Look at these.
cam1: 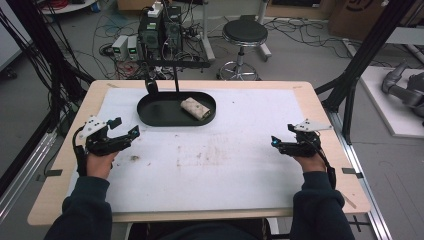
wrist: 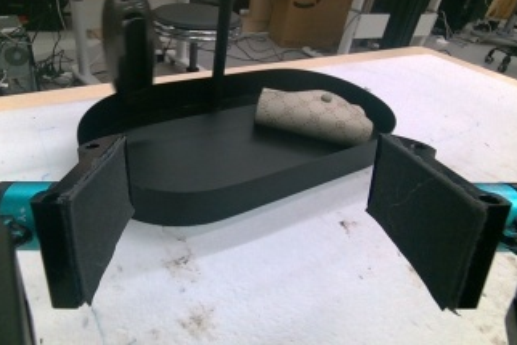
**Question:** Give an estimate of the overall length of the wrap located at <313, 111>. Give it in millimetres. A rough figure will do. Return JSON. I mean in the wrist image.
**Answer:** {"result_mm": 107}

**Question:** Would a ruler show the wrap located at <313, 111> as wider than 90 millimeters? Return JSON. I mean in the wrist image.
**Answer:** {"result": false}

